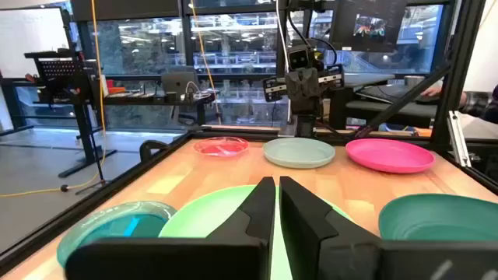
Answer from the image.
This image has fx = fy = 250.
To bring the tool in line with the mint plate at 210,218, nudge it left.
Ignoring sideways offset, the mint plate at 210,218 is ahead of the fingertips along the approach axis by 21 cm.
